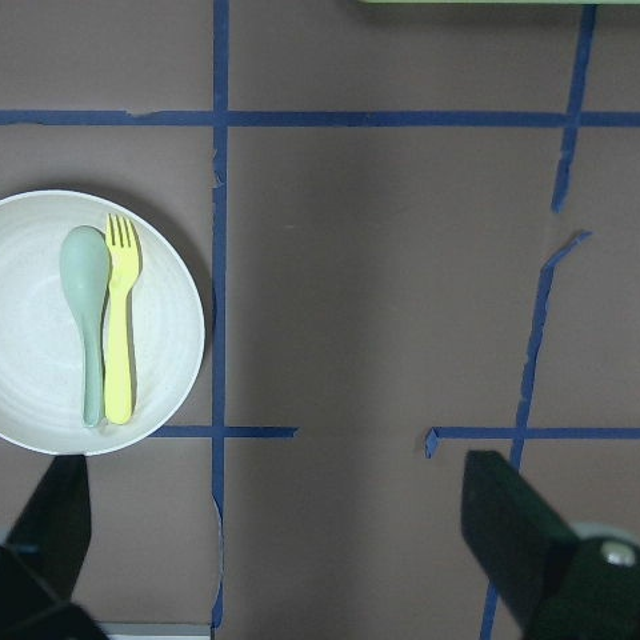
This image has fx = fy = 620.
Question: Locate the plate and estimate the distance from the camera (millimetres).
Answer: x=7, y=335, 475 millimeters

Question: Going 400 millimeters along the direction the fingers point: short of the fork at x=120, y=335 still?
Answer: Nope.

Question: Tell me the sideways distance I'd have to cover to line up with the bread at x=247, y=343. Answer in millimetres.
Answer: Bread not found.

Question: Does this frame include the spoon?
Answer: Yep.

